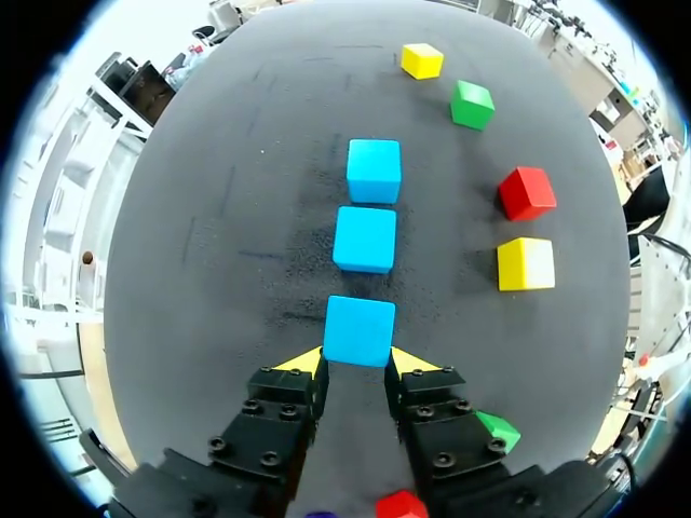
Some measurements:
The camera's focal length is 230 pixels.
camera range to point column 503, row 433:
0.091 m.
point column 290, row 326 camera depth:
0.139 m.
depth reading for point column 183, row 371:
0.137 m.
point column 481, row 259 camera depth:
0.138 m.
